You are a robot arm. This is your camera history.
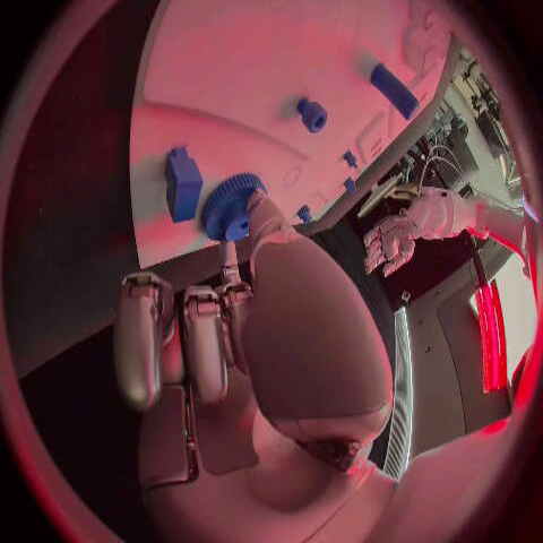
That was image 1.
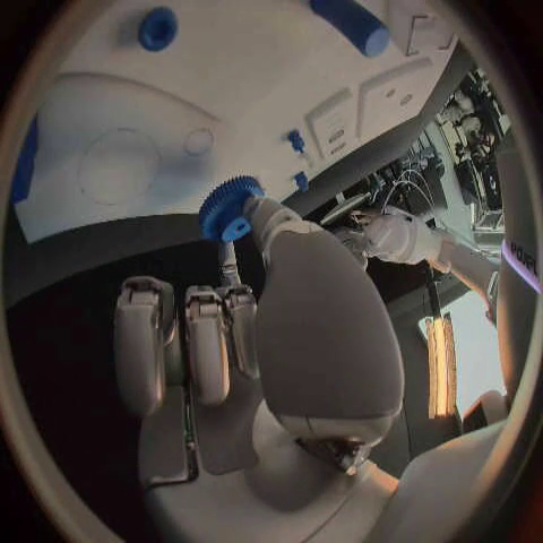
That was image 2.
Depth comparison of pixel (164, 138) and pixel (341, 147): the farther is pixel (341, 147).
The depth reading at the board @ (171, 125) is 70 millimeters.
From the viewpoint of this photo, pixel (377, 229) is 256 millimeters away.
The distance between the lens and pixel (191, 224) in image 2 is 207 millimeters.
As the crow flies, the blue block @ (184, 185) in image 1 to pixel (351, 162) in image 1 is 211 millimeters.
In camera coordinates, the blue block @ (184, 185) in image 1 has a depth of 52 millimeters.
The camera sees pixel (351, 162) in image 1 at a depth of 169 millimeters.
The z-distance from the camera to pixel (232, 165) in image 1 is 92 millimeters.
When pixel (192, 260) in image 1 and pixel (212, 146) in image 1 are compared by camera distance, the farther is pixel (192, 260) in image 1.
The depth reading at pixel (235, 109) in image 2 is 86 millimeters.
